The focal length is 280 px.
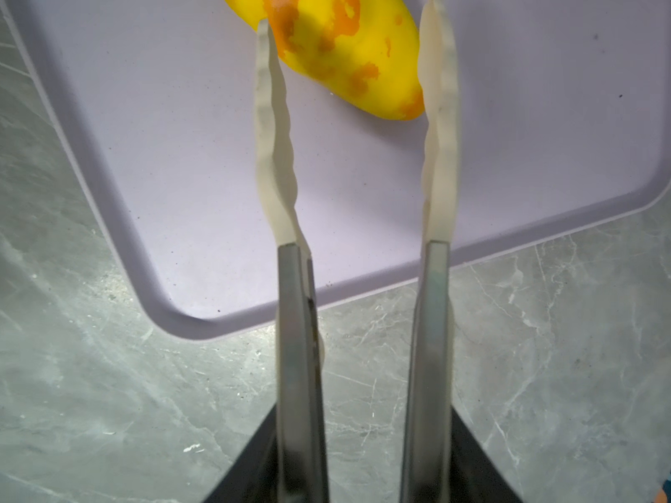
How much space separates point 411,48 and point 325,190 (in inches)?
3.33

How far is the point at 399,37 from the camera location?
130 millimetres

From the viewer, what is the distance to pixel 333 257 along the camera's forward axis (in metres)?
0.189

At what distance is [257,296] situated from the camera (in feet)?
0.630

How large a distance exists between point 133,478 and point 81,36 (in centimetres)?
26.4

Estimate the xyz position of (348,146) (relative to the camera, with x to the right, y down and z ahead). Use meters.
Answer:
(0.009, -0.061, 0.172)

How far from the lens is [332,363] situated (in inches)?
8.40

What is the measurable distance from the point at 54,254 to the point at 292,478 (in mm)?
193

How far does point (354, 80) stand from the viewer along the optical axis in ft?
0.459

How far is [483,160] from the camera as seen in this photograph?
7.15 inches

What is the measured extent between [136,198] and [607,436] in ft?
1.458

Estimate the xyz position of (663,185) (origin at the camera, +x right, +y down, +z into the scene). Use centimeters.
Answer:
(24.7, -4.7, 18.9)

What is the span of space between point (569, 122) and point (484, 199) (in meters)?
0.077

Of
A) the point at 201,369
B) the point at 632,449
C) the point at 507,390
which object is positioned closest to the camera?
the point at 201,369

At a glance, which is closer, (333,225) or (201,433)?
(333,225)

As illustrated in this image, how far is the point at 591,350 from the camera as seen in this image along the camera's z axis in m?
0.235

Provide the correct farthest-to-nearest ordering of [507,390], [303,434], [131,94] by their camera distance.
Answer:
[507,390] > [131,94] > [303,434]

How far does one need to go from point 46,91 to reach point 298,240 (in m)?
0.162

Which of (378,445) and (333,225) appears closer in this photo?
(333,225)

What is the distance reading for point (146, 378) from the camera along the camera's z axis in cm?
20.3

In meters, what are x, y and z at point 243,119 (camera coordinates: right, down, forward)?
(-0.051, -0.071, 0.163)

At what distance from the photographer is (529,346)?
22.7 centimetres

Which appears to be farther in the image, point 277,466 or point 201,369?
point 201,369
